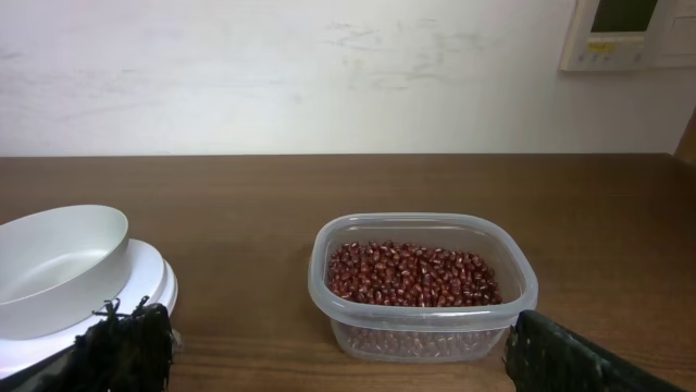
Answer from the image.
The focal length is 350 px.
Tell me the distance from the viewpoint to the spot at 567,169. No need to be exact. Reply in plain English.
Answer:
Around 56 centimetres.
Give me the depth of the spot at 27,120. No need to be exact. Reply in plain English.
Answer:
Approximately 61 centimetres.
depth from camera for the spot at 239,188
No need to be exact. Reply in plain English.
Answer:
About 52 centimetres from the camera.
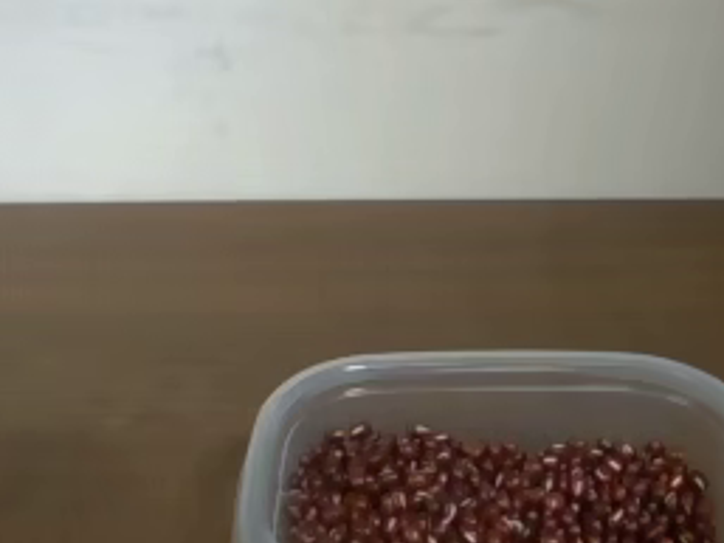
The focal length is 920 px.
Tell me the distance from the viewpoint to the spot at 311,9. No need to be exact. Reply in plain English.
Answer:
Around 57 centimetres.
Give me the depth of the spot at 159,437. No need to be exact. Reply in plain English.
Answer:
Approximately 40 centimetres.
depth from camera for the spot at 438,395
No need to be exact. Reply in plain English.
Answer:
About 31 centimetres from the camera.
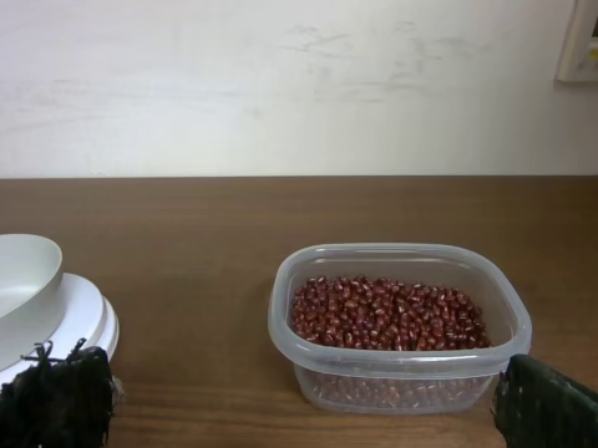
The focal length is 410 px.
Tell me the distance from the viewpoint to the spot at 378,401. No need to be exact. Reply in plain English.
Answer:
Around 25 centimetres.
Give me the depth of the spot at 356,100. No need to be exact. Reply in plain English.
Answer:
Approximately 56 centimetres.
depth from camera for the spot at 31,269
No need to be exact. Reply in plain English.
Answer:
About 32 centimetres from the camera.
